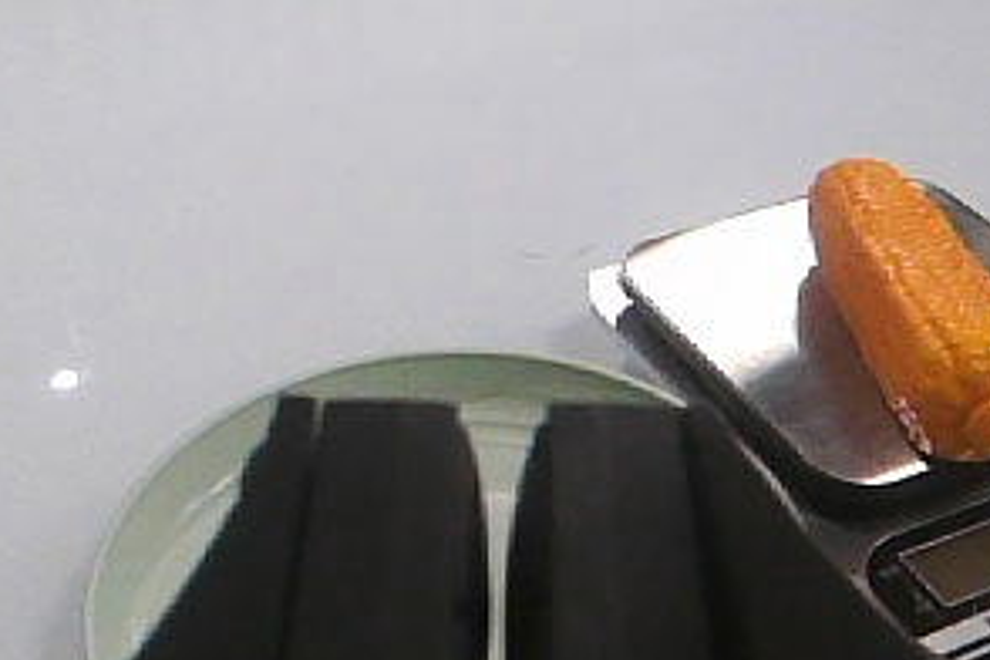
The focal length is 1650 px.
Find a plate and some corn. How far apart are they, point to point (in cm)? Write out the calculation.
Plate: pixel (503, 395), depth ≈ 53.1 cm
Corn: pixel (951, 348), depth ≈ 46.0 cm
Gap across the image ≈ 12.7 cm
Depth gap = 53.1 − 46.0 = 7.1 cm
Total distance = √(gap across the image² + depth gap²) = √(12.7² + 7.1²) = 14.5 cm
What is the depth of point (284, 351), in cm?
58.2
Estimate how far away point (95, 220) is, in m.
0.661
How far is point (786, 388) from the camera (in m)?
0.504
